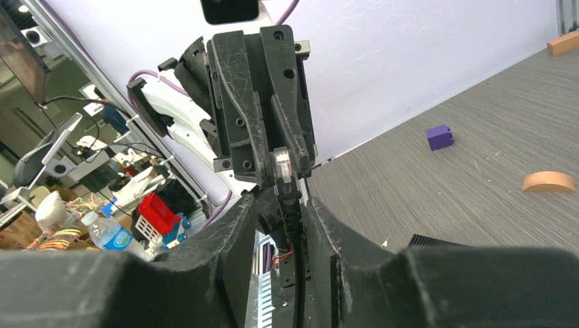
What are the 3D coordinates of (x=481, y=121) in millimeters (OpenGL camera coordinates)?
(382, 91, -573)

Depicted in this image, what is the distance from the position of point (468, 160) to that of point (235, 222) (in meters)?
0.527

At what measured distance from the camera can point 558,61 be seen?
0.595 metres

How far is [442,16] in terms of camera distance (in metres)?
0.681

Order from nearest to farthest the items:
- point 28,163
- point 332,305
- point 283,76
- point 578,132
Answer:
point 332,305, point 283,76, point 578,132, point 28,163

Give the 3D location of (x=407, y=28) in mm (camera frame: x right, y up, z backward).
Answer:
(286, 328, -691)

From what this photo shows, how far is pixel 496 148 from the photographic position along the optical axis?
19.62 inches

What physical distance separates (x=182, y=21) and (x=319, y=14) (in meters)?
0.302

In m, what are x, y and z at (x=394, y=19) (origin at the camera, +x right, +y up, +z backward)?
(0.253, 0.344, -0.681)

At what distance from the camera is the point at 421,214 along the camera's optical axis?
47.1cm

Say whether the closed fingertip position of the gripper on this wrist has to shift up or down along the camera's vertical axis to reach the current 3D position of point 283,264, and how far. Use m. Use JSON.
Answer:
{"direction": "down", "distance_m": 0.156}

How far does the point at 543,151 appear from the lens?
444mm

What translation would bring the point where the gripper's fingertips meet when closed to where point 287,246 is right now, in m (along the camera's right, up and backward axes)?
(0.005, -0.126, -0.391)

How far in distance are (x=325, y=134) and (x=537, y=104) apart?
445 millimetres

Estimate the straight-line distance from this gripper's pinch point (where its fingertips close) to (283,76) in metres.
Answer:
0.084

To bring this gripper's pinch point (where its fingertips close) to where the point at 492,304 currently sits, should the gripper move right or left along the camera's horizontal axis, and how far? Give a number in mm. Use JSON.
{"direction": "right", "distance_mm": 25}

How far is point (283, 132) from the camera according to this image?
15.7 cm

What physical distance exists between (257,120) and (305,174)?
1.70 inches

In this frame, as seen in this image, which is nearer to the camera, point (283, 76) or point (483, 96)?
point (283, 76)

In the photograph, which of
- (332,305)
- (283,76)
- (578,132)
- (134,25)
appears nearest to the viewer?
(332,305)

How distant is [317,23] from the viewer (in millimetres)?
677

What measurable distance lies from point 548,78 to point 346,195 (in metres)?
0.453

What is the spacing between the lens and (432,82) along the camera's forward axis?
2.461 ft

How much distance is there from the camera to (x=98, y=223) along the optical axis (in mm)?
669

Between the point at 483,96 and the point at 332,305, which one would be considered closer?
the point at 332,305

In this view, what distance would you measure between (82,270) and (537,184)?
51.3 centimetres

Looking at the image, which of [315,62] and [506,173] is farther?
[315,62]
